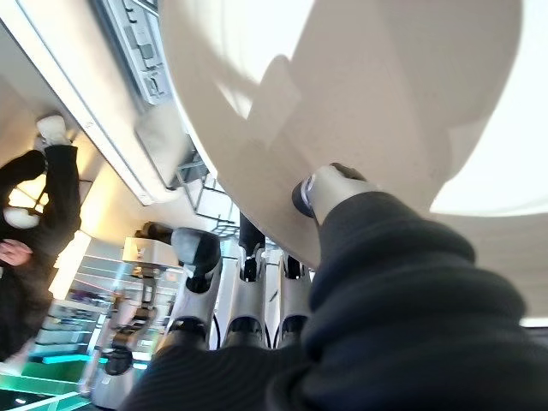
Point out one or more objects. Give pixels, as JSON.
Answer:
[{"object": "plate", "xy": [369, 95]}]

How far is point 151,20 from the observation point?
0.875 feet

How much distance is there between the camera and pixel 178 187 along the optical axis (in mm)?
461
